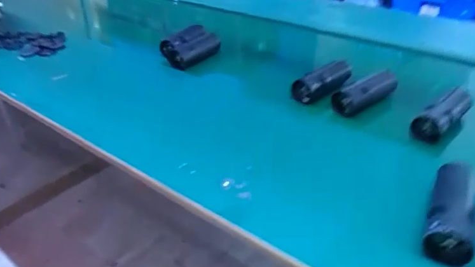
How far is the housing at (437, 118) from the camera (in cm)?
77.4
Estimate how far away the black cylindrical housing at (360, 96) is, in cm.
85.4
